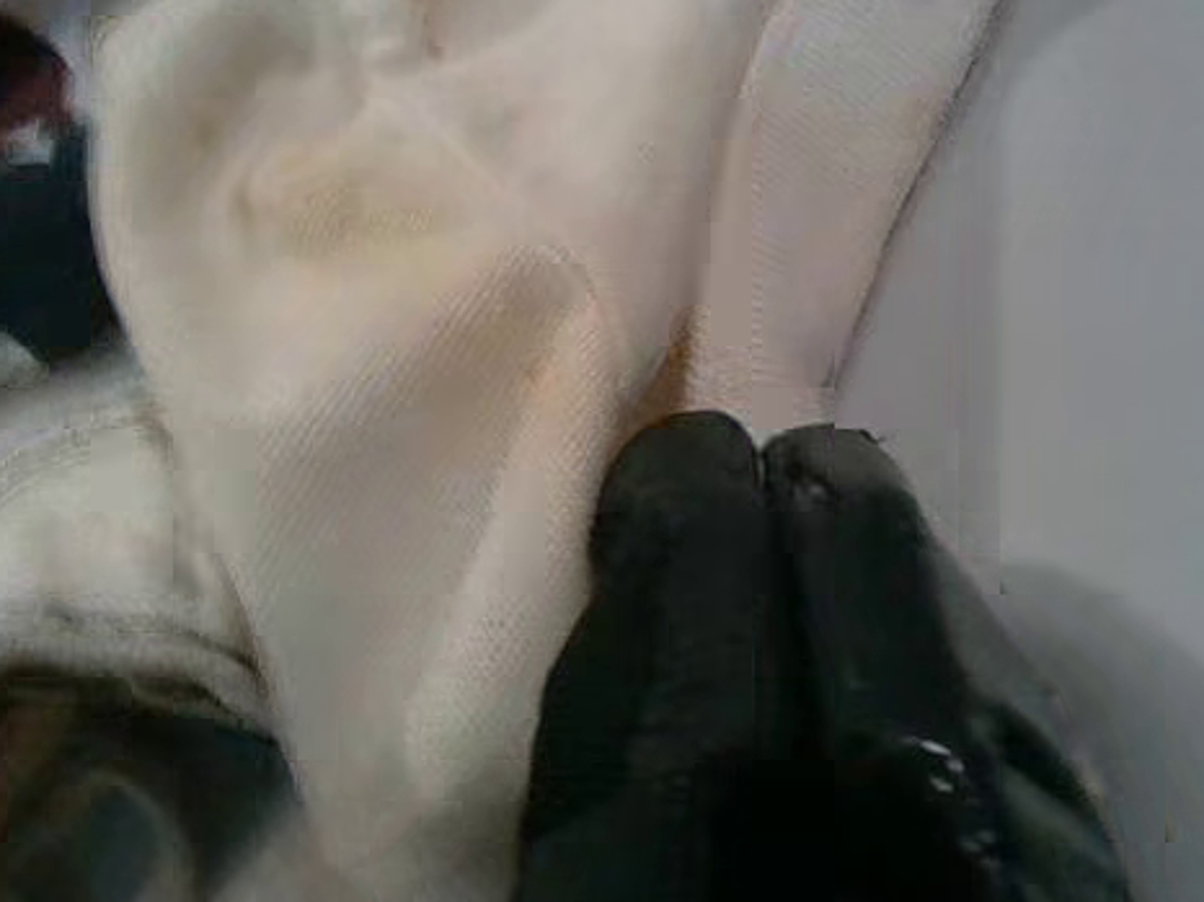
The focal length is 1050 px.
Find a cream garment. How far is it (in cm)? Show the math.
Position in the image: (414, 187)
Endpoints: (101, 120), (798, 415)
Apparent size = √((798 − 101)² + (415 − 120)²) = 757 px
True size ≈ 7.8 cm
Depth = focal length × true size ÷ apparent size = 1050 × 7.8 ÷ 757 = 10.8 cm
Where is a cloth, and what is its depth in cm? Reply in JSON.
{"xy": [828, 691], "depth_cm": 6.3}
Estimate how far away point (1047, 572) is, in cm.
10.7
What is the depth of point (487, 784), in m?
0.077
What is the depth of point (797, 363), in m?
0.123
